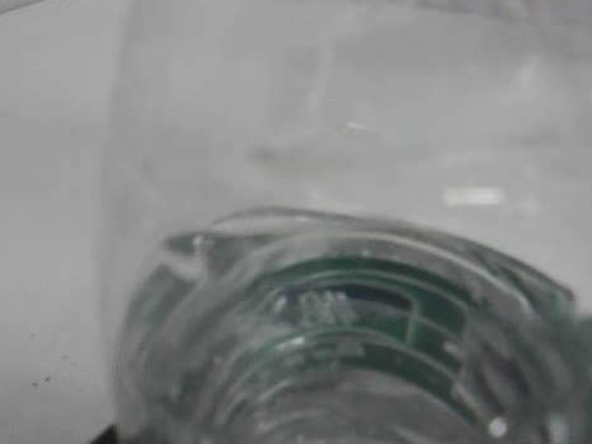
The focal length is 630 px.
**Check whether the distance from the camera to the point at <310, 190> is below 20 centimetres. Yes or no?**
no

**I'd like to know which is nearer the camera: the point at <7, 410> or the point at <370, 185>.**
the point at <7, 410>

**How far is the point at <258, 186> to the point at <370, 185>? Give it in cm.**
5.2 centimetres

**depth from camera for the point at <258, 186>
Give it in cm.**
28.8 centimetres

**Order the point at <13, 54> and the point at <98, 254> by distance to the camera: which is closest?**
the point at <98, 254>

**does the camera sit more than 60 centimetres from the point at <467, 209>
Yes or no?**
no

